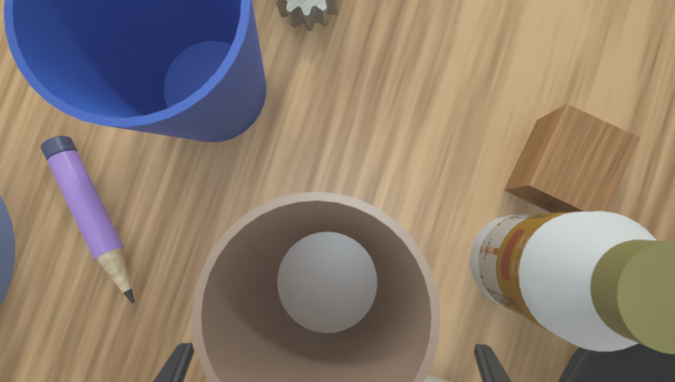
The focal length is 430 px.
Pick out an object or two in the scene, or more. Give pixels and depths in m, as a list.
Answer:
- bottle (581,277): 0.134 m
- block (571,162): 0.197 m
- marker (87,209): 0.219 m
- cup (316,296): 0.223 m

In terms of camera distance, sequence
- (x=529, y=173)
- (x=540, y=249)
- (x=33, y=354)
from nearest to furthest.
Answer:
(x=540, y=249)
(x=529, y=173)
(x=33, y=354)

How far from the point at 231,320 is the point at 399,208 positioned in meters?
0.105

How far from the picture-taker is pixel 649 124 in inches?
9.01

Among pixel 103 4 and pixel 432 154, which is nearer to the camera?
pixel 103 4

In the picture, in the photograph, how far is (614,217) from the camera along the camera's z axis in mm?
148

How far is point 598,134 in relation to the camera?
197 millimetres

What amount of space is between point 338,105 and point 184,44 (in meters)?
0.088

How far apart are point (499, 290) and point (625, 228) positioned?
6.1 centimetres

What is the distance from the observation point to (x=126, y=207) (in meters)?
0.232

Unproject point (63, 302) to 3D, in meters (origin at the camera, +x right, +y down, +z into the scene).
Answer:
(-0.145, 0.059, 0.230)

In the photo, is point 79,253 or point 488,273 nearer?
point 488,273

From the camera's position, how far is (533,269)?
0.150 meters

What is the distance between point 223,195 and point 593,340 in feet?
0.579

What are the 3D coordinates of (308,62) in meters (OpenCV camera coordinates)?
(-0.016, -0.070, 0.236)

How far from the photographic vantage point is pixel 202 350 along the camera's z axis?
14.3 centimetres

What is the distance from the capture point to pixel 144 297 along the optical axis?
229 millimetres

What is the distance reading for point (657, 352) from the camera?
0.217 metres
